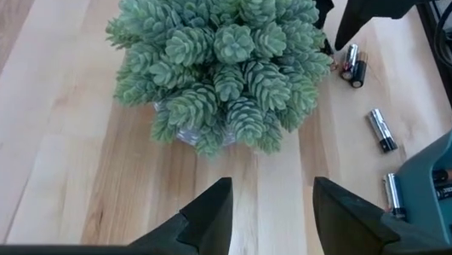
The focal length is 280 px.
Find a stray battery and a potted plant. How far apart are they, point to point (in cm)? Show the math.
Stray battery: at (388, 144), depth ≈ 29.3 cm
Potted plant: at (248, 57), depth ≈ 14.2 cm
Difference across the image ≈ 15.8 cm
Depth difference = 29.3 - 14.2 = 15.1 cm
Straight-line distance = √(difference across the image² + depth difference²) = √(15.8² + 15.1²) = 21.9 cm
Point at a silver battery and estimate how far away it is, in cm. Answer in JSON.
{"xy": [348, 66], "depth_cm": 32.4}
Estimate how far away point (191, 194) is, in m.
0.227
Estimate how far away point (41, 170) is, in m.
0.204
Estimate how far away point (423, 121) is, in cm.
33.7
